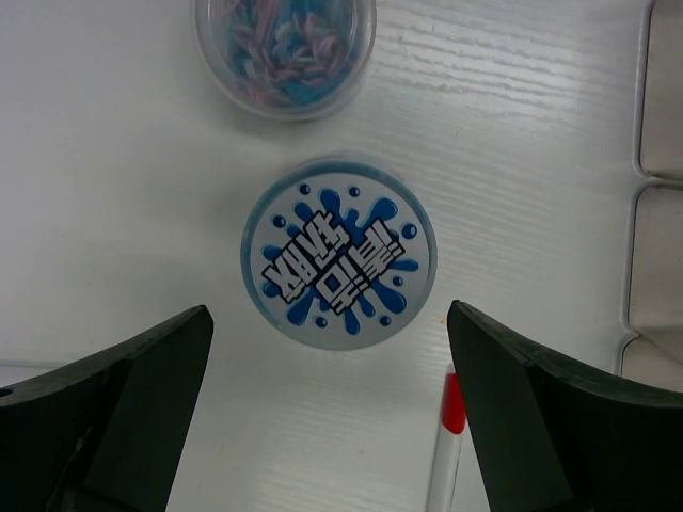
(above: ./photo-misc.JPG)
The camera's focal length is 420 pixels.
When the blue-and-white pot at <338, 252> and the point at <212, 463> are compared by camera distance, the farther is the point at <212, 463>.
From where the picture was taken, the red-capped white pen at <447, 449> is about 23.3cm away.
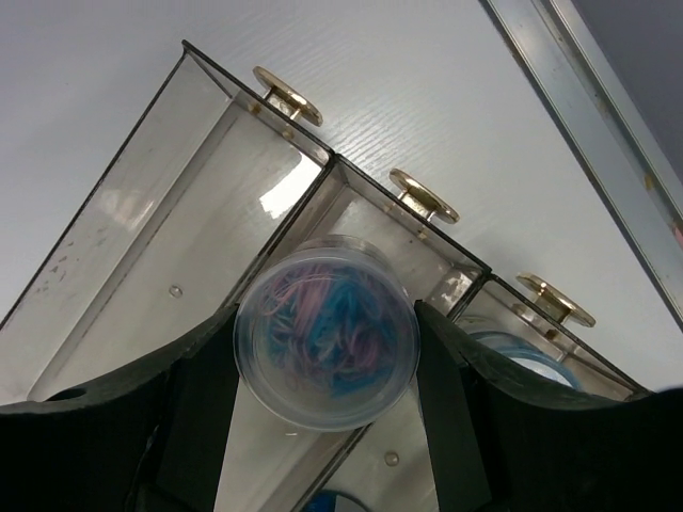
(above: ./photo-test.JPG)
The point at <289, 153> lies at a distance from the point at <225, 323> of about 13.9cm.
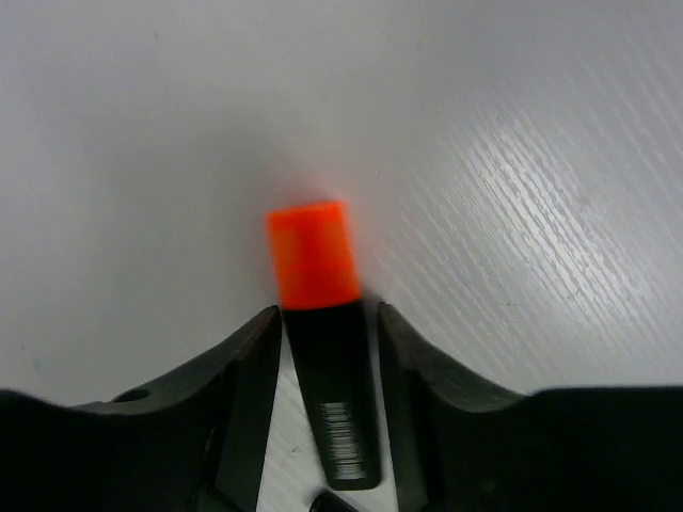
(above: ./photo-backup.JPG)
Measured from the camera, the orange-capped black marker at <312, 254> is 13.4cm away.
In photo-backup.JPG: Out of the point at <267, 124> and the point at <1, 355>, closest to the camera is the point at <267, 124>.
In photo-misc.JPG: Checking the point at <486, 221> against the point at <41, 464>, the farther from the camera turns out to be the point at <486, 221>.
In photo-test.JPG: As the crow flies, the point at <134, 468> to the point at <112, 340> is 20.4cm.
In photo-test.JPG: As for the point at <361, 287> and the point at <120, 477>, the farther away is the point at <361, 287>.
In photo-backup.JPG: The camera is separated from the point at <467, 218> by 13.9cm.
